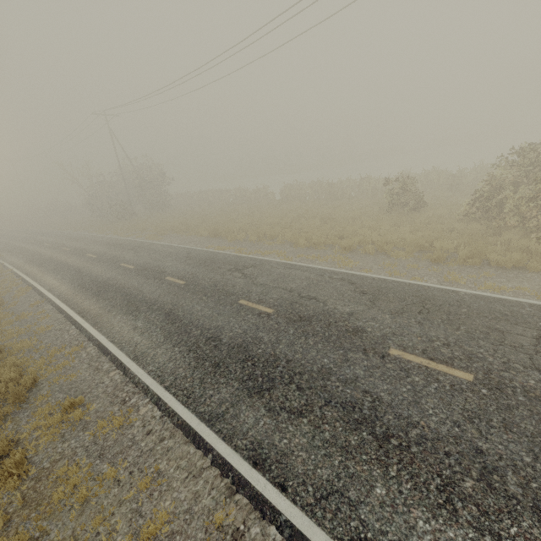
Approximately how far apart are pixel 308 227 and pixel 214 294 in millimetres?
8363

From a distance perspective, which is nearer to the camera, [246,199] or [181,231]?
[181,231]

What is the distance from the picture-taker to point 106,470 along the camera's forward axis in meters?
4.88

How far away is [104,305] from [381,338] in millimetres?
10391

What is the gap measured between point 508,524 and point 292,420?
2.98 meters

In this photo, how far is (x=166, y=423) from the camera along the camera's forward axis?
5.54 metres

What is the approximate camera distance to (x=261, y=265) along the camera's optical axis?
40.0 ft

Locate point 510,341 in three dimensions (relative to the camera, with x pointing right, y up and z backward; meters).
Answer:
(5.06, -1.50, -5.70)

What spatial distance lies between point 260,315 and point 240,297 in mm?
1523

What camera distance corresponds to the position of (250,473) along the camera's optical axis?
4.27m

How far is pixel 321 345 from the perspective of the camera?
655cm

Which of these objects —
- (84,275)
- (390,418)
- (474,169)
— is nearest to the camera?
(390,418)

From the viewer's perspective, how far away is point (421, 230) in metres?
13.1

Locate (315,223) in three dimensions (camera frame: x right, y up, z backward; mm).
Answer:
(2743, 2845, -16406)

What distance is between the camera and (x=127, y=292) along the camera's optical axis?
38.2 ft

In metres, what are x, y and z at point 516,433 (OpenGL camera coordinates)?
(3.70, -2.44, -4.06)

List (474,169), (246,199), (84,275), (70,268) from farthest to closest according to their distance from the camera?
(246,199) → (474,169) → (70,268) → (84,275)

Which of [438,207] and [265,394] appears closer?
[265,394]

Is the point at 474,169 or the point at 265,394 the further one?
the point at 474,169

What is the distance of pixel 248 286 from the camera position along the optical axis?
1016 centimetres

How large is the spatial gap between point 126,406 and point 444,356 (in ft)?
23.1
